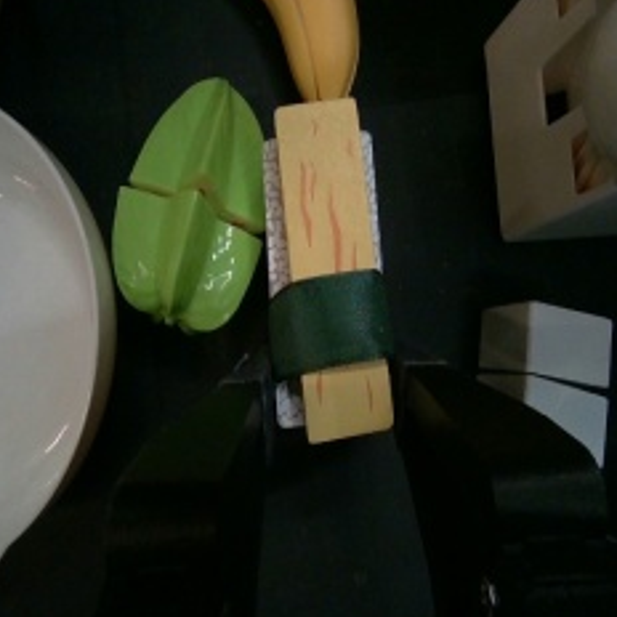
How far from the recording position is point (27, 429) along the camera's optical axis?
0.164 meters

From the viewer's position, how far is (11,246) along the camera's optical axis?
17.0 centimetres

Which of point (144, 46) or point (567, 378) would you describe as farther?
point (144, 46)

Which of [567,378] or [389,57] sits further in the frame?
[389,57]

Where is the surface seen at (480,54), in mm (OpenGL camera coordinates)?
(85, 95, -206)

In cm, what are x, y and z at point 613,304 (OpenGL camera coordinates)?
(15.0, 0.1, -20.3)

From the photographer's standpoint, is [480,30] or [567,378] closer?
[567,378]

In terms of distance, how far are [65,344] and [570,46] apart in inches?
8.35

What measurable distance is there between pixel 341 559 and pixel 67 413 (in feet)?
0.402

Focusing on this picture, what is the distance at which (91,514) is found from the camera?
166 millimetres

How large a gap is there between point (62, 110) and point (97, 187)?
0.099 feet

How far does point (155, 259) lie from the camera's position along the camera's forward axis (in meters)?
0.142

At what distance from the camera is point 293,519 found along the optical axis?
0.180 m

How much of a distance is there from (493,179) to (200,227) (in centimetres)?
14.2

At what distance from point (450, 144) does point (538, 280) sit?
6.5 cm

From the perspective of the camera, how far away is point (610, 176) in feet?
0.442

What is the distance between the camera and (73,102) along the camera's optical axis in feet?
0.596

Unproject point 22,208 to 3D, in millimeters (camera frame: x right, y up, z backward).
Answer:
(-117, 31, -170)

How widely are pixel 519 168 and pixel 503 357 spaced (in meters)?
0.062

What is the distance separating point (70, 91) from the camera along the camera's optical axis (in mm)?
182

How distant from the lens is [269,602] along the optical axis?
175 millimetres
